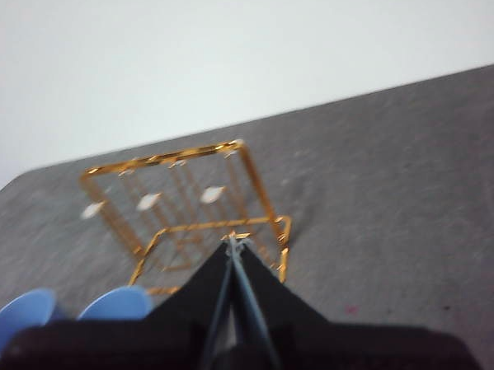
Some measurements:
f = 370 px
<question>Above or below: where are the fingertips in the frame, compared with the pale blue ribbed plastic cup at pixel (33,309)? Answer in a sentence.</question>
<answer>The fingertips appear above the pale blue ribbed plastic cup at pixel (33,309) in the frame.</answer>
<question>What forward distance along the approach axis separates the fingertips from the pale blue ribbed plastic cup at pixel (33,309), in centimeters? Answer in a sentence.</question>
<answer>Looking down the gripper's axis, the fingertips are behind the pale blue ribbed plastic cup at pixel (33,309) by 22.7 cm.</answer>
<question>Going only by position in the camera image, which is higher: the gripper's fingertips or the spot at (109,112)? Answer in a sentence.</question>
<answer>In the camera image, the spot at (109,112) appears higher than the gripper's fingertips.</answer>
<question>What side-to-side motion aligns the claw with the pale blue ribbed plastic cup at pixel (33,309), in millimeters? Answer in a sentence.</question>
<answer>The lateral offset of the pale blue ribbed plastic cup at pixel (33,309) from the gripper fingertips is 230 mm left.</answer>
